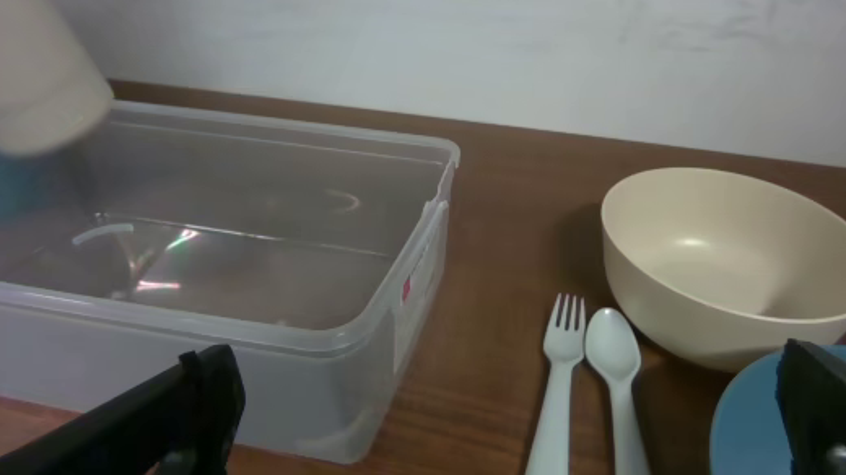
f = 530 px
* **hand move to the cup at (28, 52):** Left by 0.248 meters, up by 0.018 meters, forward by 0.205 meters
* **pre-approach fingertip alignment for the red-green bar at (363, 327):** No red-green bar visible
